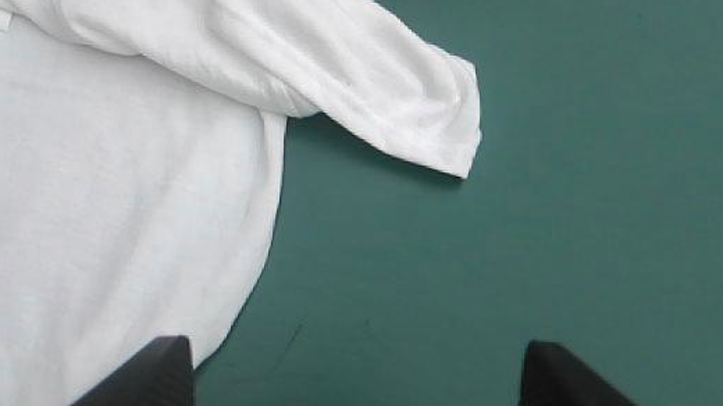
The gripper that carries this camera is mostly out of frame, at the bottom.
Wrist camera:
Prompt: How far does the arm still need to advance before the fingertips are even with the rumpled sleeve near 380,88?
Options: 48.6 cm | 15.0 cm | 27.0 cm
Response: 27.0 cm

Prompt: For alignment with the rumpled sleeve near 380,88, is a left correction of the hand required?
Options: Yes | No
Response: No

